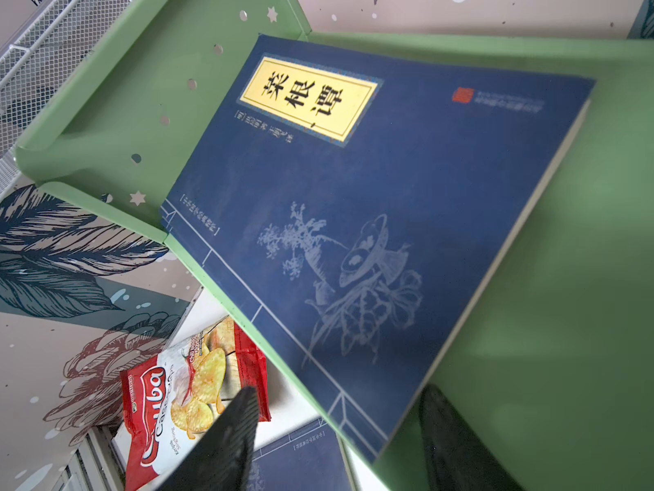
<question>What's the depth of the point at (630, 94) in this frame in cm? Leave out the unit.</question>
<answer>9.8</answer>
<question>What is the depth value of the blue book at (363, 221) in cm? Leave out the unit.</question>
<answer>11.0</answer>
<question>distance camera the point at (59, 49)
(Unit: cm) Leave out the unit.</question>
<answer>34.3</answer>
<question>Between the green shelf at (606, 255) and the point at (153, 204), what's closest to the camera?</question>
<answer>green shelf at (606, 255)</answer>
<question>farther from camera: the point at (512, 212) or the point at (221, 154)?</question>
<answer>point at (221, 154)</answer>
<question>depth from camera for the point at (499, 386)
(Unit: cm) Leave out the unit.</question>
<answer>8.6</answer>
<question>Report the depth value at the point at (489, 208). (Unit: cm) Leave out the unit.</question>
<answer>8.6</answer>
